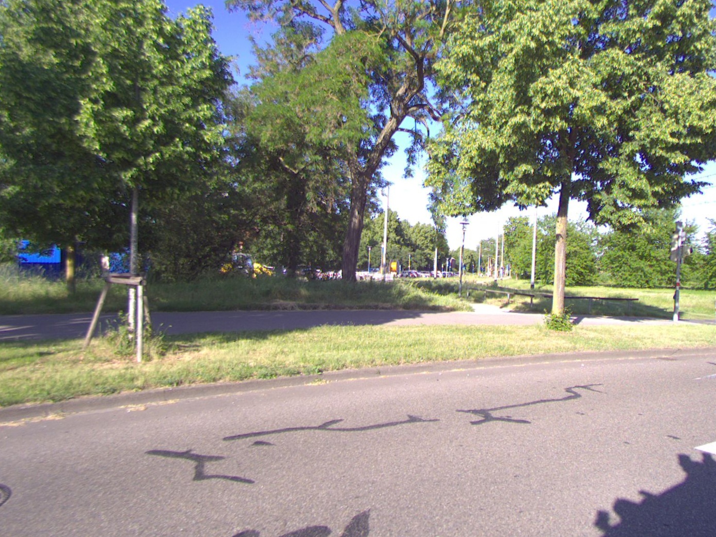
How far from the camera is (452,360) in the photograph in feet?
27.5

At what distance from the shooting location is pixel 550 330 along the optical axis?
12.1m

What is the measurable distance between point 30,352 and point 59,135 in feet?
9.94

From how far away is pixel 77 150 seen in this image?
8.07 m

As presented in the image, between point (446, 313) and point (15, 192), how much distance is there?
1250 cm

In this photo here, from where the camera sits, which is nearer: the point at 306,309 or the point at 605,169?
the point at 605,169

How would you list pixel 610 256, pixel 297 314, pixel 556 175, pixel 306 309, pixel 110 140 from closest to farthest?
pixel 110 140 < pixel 556 175 < pixel 297 314 < pixel 306 309 < pixel 610 256

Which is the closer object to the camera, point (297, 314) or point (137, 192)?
point (137, 192)

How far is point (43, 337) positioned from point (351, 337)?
220 inches

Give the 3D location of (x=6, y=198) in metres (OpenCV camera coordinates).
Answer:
(-8.88, -1.71, 13.81)

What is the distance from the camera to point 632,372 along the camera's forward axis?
26.5 feet

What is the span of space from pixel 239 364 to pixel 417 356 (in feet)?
9.42

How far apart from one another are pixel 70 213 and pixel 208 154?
830cm

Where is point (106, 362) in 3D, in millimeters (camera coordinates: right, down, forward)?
(-3426, 1241, 7295)

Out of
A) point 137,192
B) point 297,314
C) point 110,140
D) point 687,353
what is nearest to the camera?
point 110,140

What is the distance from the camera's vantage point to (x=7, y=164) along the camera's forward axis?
45.1 ft

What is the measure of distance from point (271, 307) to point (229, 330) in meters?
5.09

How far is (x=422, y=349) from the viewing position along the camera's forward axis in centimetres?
911

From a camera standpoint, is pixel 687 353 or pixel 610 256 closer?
pixel 687 353

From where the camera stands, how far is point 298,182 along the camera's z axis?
92.6 feet

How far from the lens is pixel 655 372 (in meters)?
7.99

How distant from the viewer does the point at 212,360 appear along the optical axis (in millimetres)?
7701

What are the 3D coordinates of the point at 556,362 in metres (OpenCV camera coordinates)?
(3.61, 1.64, 9.02)
